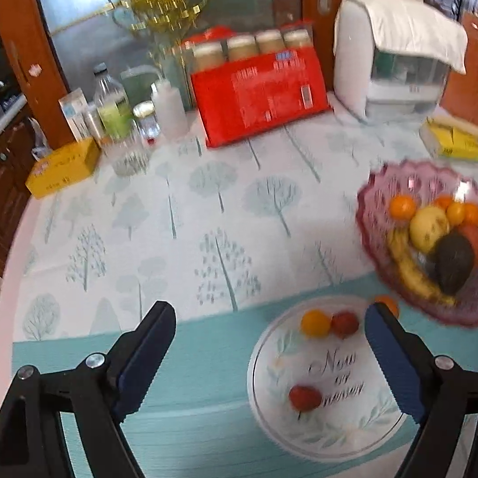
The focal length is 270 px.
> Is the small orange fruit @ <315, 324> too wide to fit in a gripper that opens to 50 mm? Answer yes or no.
no
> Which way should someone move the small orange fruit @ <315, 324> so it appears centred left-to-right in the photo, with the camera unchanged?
left
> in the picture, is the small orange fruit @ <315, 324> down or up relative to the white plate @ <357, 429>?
up
